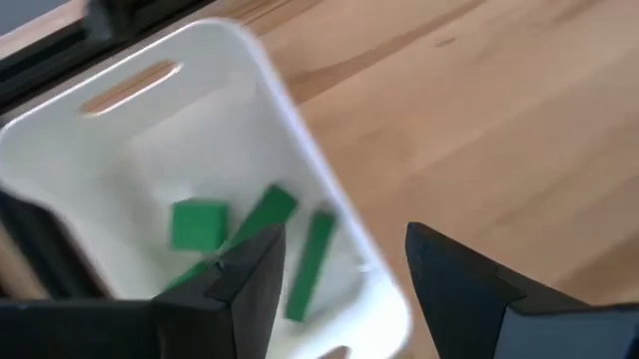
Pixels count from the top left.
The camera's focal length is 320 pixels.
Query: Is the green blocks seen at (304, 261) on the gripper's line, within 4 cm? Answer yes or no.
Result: no
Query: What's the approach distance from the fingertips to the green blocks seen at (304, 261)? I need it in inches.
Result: 4 in
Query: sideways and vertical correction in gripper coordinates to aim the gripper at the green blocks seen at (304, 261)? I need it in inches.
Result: 1 in left, then 3 in down
